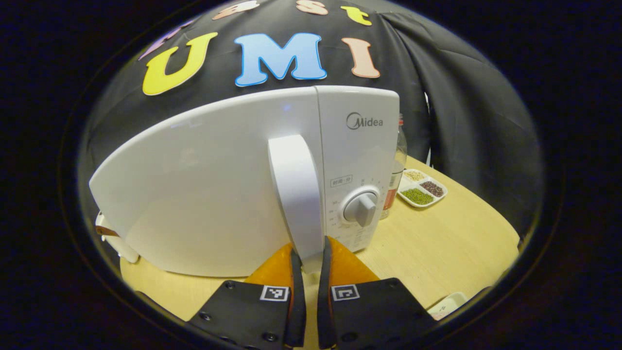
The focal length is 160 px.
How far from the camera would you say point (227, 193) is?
0.325ft

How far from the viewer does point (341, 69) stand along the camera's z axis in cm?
55.5

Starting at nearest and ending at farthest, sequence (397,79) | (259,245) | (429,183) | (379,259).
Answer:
(259,245) < (379,259) < (429,183) < (397,79)

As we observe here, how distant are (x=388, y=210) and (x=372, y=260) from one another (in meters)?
0.11

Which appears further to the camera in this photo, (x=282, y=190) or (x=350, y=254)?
(x=350, y=254)

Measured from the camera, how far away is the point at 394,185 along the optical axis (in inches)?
8.68

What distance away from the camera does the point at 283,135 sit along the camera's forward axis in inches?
3.64

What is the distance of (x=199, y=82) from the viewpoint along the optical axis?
371 millimetres

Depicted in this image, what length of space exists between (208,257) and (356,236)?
0.581 feet

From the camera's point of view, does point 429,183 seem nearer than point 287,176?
No

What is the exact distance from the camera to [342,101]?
0.09 m

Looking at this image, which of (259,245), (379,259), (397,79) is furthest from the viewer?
(397,79)

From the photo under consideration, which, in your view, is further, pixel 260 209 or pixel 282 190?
pixel 260 209

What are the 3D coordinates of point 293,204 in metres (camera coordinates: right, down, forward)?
(-0.009, 0.016, 0.078)

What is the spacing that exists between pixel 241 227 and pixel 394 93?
18.3cm

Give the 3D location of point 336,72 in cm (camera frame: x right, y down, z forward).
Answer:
(11.6, -55.4, 55.8)

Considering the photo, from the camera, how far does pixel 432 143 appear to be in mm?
698

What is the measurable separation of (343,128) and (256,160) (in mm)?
63

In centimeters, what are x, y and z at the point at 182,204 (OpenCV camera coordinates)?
(-10.3, 2.5, 9.1)

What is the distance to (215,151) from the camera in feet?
0.28

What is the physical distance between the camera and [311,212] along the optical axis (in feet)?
0.27

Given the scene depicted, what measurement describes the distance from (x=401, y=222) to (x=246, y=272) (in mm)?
264

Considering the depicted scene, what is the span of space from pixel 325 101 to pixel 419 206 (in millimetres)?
304
